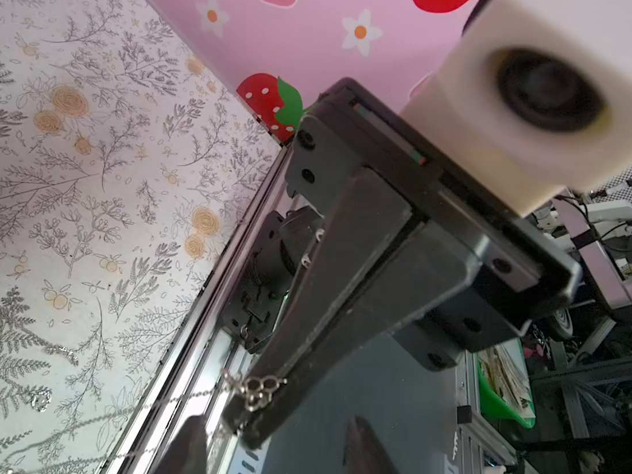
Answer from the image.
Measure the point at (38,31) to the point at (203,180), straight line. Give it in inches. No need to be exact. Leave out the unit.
10
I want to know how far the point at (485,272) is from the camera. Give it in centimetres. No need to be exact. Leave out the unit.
13
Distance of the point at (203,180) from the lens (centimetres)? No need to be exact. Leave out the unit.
50
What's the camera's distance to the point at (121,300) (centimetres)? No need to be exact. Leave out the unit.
37
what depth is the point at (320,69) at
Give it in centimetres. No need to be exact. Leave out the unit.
65
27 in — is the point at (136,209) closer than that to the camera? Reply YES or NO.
YES
